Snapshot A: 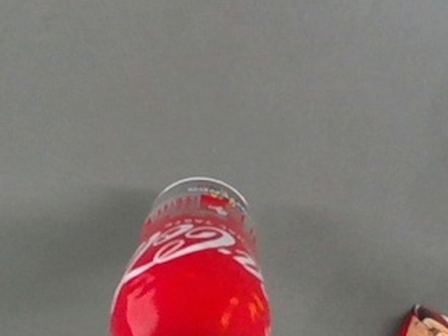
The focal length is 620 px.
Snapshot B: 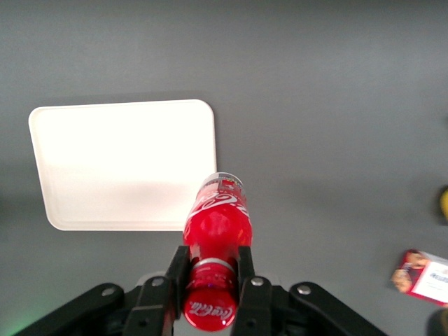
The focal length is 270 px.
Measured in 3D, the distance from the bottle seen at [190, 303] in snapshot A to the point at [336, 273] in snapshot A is 245 millimetres.
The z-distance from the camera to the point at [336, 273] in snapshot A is 422 millimetres.
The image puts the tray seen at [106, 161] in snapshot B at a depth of 556 millimetres.
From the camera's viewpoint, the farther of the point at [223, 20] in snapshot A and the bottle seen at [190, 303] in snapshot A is the point at [223, 20] in snapshot A.
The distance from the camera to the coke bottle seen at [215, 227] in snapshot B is 182 millimetres.
